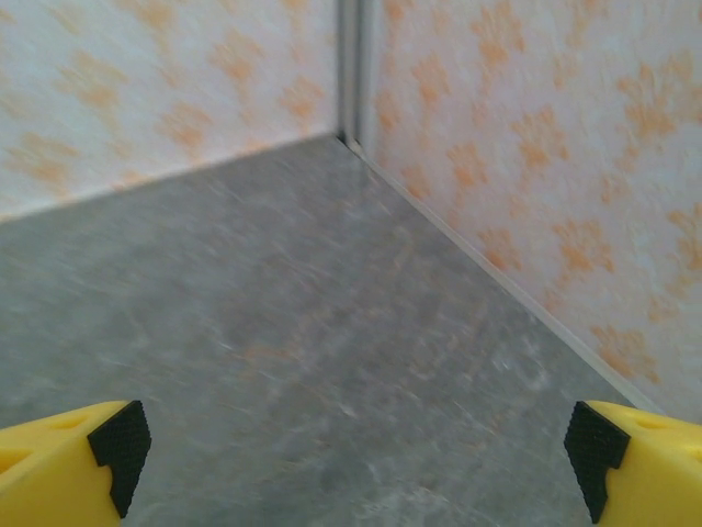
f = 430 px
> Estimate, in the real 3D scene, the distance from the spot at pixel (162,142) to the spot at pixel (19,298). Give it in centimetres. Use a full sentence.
The spot at pixel (162,142) and the spot at pixel (19,298) are 21.4 cm apart.
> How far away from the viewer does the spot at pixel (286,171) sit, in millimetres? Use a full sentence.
In camera coordinates, the spot at pixel (286,171) has a depth of 478 mm.
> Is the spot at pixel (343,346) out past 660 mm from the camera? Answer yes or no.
No
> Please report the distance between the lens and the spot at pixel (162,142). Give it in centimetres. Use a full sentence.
The spot at pixel (162,142) appears at a camera distance of 46.9 cm.
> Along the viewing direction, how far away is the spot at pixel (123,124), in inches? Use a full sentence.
From where the picture was taken, the spot at pixel (123,124) is about 17.3 in away.
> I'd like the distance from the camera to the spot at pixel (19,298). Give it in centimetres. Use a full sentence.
The spot at pixel (19,298) appears at a camera distance of 33.9 cm.
